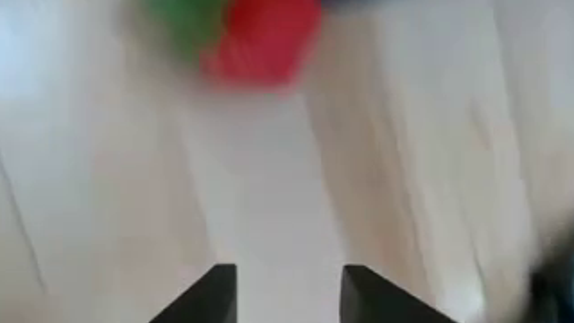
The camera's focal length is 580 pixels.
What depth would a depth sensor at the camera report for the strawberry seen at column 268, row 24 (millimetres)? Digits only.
137
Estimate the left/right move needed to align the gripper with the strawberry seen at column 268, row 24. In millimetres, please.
3 left
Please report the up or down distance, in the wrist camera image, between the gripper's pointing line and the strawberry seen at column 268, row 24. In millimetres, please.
44 up
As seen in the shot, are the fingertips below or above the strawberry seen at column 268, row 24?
below
